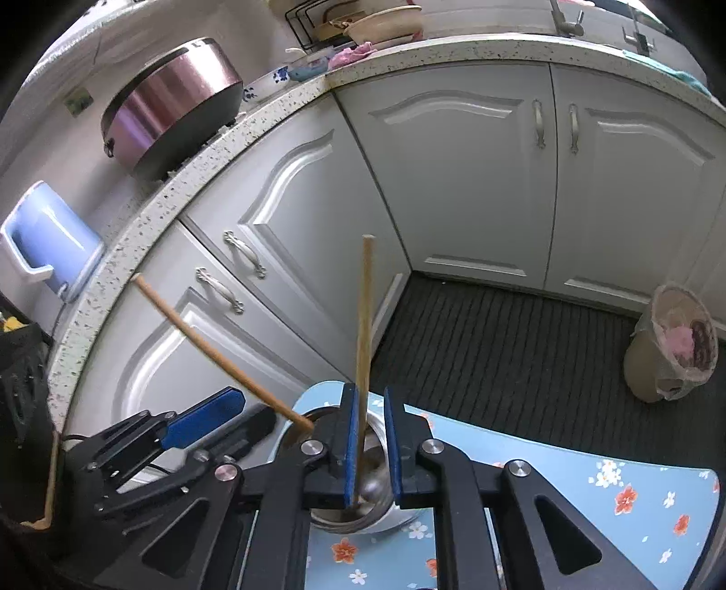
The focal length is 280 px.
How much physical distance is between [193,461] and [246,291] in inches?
14.92

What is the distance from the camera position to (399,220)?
789mm

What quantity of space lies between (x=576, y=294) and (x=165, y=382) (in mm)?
1003

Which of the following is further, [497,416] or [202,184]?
[497,416]

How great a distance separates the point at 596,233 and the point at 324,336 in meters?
0.712

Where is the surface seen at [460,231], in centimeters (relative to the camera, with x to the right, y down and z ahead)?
(26.3, -25.2, 71.9)

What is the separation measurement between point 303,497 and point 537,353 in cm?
84.4

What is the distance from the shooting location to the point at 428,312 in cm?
92.9

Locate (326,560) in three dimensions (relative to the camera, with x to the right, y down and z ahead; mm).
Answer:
(-42, 253, 216)

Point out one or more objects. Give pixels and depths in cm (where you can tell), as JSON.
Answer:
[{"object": "bin", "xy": [672, 345]}, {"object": "thin stick", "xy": [363, 326]}, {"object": "dark ribbed floor mat", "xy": [508, 354], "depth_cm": 75.6}]

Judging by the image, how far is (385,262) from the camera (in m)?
0.821

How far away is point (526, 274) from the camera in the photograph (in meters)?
0.729

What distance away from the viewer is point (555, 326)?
731 millimetres

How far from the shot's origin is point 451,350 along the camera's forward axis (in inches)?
32.80

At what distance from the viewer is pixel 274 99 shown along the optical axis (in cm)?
36.7

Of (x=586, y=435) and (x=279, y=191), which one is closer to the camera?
(x=279, y=191)

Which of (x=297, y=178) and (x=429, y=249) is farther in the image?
(x=429, y=249)

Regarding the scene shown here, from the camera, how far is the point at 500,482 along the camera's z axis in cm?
6.3
